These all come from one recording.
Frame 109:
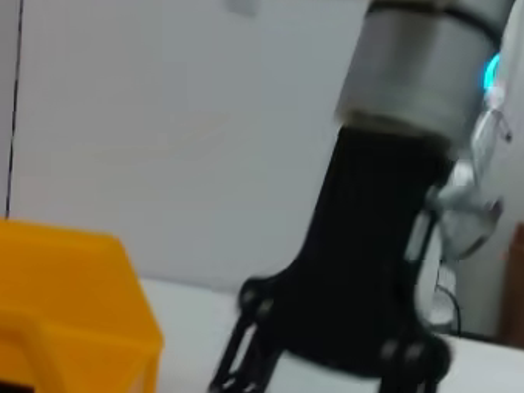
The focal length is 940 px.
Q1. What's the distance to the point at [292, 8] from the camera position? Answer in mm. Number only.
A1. 804

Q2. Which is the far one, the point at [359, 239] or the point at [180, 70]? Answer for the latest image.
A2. point at [180, 70]

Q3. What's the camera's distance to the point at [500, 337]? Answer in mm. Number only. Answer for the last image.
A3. 2690

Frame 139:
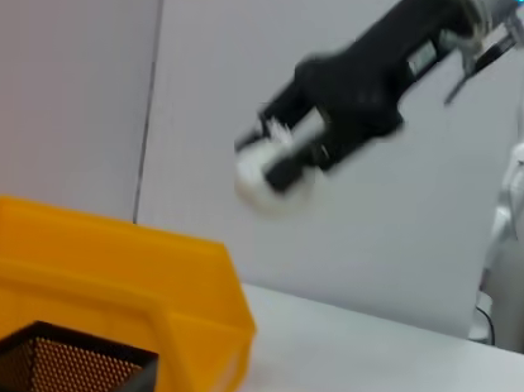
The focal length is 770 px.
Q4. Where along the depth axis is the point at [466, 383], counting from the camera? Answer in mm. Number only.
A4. 694

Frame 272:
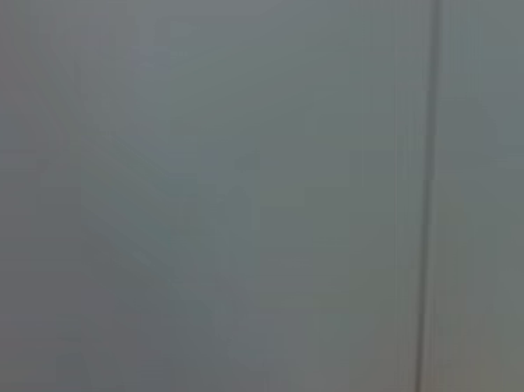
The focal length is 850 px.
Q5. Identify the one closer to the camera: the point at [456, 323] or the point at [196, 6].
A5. point at [196, 6]

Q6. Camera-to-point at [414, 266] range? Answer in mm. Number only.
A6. 593

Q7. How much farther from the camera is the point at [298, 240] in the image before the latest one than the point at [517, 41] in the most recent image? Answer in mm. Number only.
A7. 195

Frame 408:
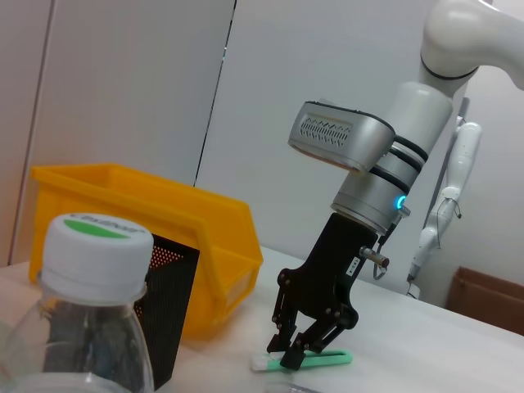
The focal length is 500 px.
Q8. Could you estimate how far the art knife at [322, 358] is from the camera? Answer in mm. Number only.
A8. 489

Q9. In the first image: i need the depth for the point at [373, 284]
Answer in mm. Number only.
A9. 406

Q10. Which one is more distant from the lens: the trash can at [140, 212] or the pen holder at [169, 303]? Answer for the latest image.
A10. trash can

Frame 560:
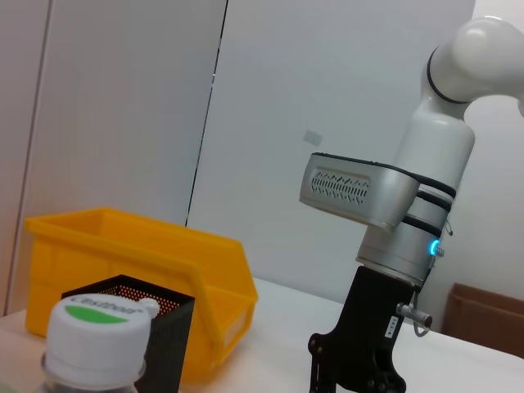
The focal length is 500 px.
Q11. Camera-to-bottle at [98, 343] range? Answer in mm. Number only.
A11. 149

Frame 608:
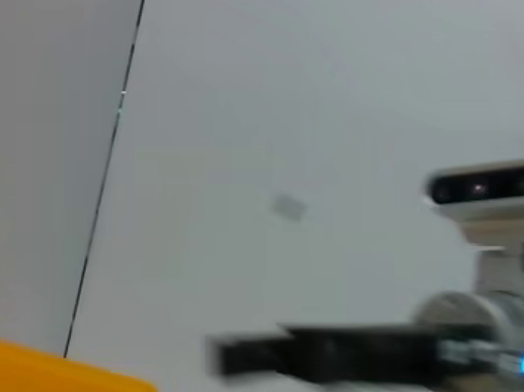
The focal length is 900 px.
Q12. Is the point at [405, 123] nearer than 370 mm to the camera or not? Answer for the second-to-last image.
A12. No

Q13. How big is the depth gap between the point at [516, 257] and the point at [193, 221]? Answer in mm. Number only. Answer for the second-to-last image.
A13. 1609

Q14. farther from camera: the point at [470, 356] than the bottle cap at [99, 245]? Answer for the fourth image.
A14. Yes

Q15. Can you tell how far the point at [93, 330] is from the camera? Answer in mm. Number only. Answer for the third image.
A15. 460

